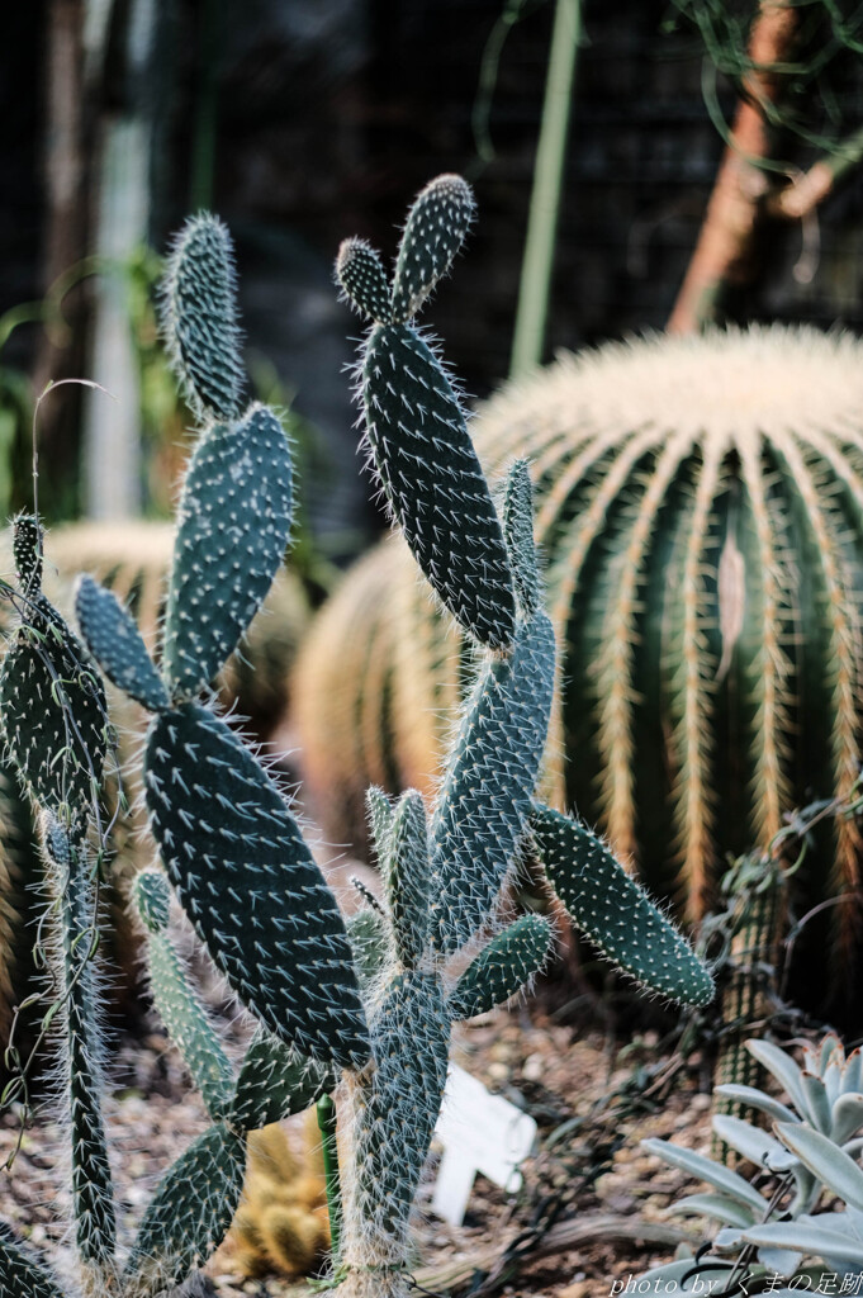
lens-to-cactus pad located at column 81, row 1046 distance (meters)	0.912
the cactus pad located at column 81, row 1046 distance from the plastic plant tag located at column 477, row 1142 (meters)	0.274
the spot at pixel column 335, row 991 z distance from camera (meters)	0.853
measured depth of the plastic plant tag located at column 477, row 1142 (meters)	1.098
